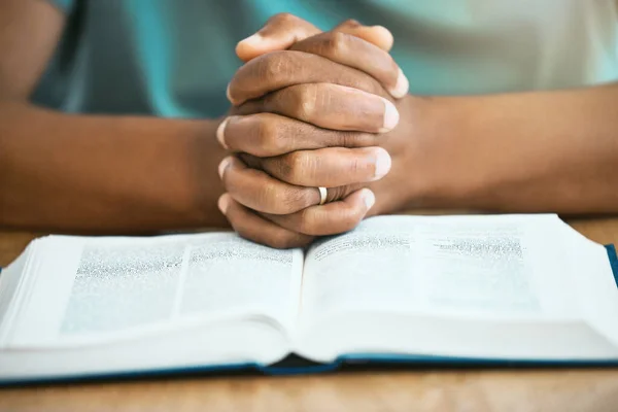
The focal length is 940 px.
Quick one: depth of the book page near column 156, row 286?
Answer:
Approx. 453 millimeters.
